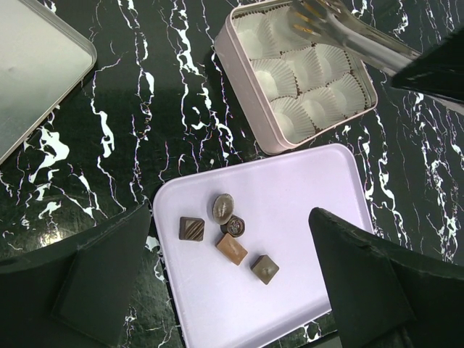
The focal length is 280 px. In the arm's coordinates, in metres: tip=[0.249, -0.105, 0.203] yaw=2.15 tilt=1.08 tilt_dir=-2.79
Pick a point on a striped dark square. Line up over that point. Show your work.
Striped dark square: at (191, 228)
Spot straight below the gripper: (167, 219)
Error right in the picture ≈ 0.025 m
Error up in the picture ≈ -0.011 m
Picture right, in the arm's axes = (cos(yaw), sin(yaw)) = (cos(2.15), sin(2.15)) = (-0.547, 0.837)
Picture up, in the arm's axes = (-sin(yaw), cos(yaw)) = (-0.837, -0.547)
Move = error right × picture right + error up × picture up = 0.025 × (-0.547, 0.837) + (-0.011) × (-0.837, -0.547) = (-0.004, 0.027) m
Target = tip + move = (0.249, -0.105) + (-0.004, 0.027) = (0.245, -0.078) m
Distance to move = √((-0.004)² + 0.027²) = 0.027 m
Lined up before the move (within 0.02 m)? 0.027 ≥ 0.02, so no
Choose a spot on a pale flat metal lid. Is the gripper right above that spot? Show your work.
Pale flat metal lid: at (36, 65)
Spot straight below the gripper: (167, 219)
Error right in the picture ≈ -0.145 m
Error up in the picture ≈ 0.158 m
Picture right, in the arm's axes = (cos(yaw), sin(yaw)) = (cos(2.15), sin(2.15)) = (-0.547, 0.837)
Picture up, in the arm's axes = (-sin(yaw), cos(yaw)) = (-0.837, -0.547)
Move = error right × picture right + error up × picture up = -0.145 × (-0.547, 0.837) + 0.158 × (-0.837, -0.547) = (-0.053, -0.208) m
Target = tip + move = (0.249, -0.105) + (-0.053, -0.208) = (0.196, -0.313) m
Distance to move = √((-0.053)² + (-0.208)²) = 0.215 m
Lined up (within 0.02 m)? 0.215 ≥ 0.02, so no
